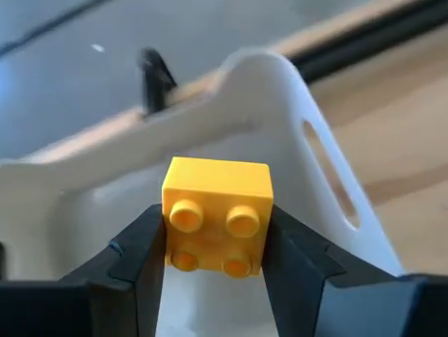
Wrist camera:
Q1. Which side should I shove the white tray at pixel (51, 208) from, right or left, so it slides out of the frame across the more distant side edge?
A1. Left.

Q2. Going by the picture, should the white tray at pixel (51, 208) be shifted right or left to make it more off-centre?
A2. Left.

